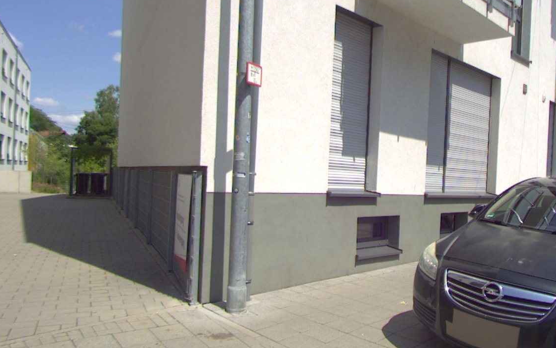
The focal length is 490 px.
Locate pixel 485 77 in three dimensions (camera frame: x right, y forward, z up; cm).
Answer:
(428, 985, 190)

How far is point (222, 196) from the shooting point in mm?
5179

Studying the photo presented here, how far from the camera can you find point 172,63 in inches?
278

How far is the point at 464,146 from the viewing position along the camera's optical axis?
9.31m

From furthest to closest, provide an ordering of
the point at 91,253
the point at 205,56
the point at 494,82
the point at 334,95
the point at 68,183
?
the point at 68,183 > the point at 494,82 > the point at 91,253 > the point at 334,95 > the point at 205,56

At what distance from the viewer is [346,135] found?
6856 mm

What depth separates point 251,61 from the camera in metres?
4.74

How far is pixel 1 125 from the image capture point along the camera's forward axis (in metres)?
37.9

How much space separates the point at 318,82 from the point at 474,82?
4.81 meters

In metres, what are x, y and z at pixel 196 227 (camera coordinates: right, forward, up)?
(-0.82, 5.05, -0.52)

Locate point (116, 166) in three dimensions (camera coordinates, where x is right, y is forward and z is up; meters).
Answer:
(-5.82, 18.30, 0.27)

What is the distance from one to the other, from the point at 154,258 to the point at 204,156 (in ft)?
10.1

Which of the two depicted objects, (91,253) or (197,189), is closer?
(197,189)

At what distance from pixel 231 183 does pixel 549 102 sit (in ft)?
33.5

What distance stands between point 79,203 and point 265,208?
49.1 feet

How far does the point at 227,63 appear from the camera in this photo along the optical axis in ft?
17.0

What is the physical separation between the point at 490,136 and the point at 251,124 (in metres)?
6.80

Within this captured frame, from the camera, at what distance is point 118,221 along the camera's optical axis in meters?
12.9

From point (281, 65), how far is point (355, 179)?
2126 mm

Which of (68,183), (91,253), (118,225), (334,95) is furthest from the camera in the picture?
(68,183)

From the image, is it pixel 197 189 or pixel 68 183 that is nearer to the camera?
pixel 197 189

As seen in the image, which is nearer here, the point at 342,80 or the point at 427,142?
the point at 342,80

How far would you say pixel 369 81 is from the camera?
7176 millimetres
